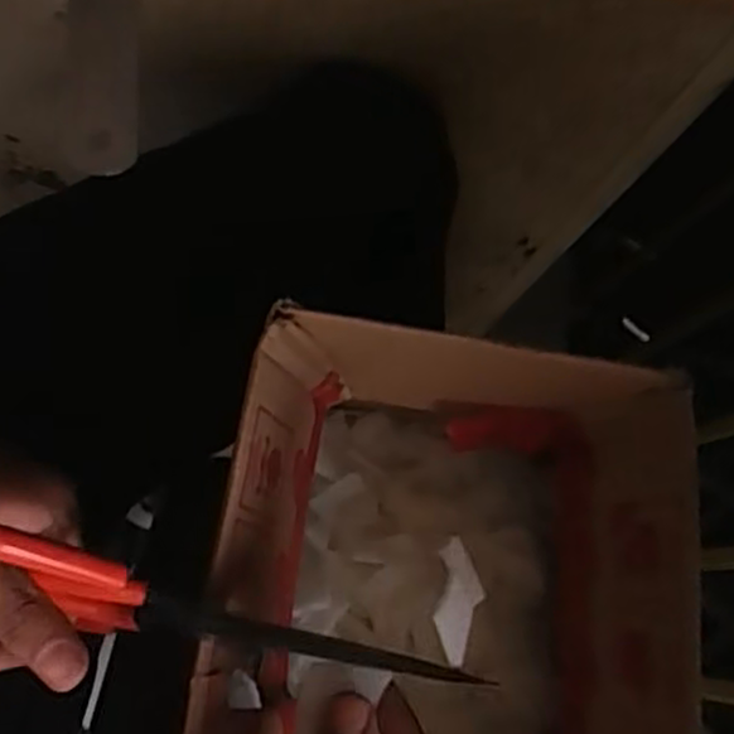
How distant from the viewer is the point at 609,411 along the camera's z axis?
0.406 meters

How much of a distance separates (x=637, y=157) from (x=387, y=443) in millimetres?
249

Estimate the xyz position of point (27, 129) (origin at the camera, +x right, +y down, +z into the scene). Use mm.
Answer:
(-276, -194, 671)

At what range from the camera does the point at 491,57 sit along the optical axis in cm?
49.8

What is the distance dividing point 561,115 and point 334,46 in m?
0.145

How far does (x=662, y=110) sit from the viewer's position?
1.729 feet

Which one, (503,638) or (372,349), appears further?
(503,638)

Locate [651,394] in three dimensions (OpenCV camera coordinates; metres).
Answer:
(0.114, 0.010, 0.384)

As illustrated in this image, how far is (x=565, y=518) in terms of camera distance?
0.453 metres

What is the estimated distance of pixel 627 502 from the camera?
39.1 centimetres

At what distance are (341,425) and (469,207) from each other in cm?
26.5

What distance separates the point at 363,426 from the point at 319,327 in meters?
0.142

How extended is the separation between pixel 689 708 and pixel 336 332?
7.37 inches

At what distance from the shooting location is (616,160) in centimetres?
59.2

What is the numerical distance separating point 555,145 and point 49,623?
441mm

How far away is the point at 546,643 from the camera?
451mm

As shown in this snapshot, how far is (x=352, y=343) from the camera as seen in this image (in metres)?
0.370

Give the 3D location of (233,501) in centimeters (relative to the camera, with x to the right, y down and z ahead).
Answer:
(-5.1, 5.0, 33.1)

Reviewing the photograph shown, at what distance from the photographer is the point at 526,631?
18.07 inches
